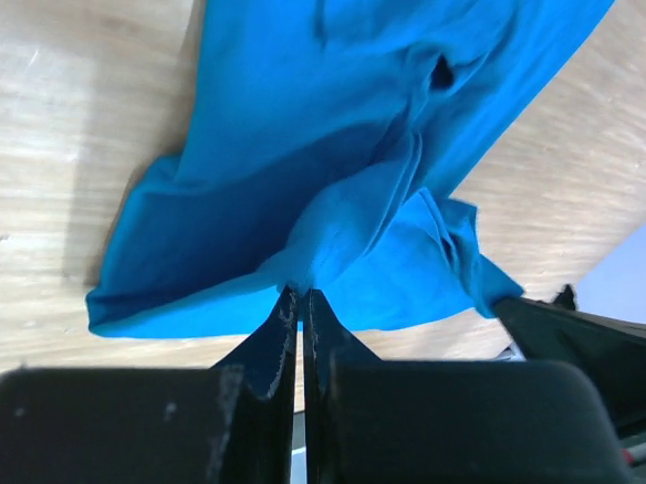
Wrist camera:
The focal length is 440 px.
Along the camera's viewing axis, the spot at pixel (280, 154) is 213 mm out.
Along the camera's viewing axis, the spot at pixel (363, 200) is 202 mm out.
Along the camera's viewing axis, the spot at pixel (55, 154) is 169 mm out.
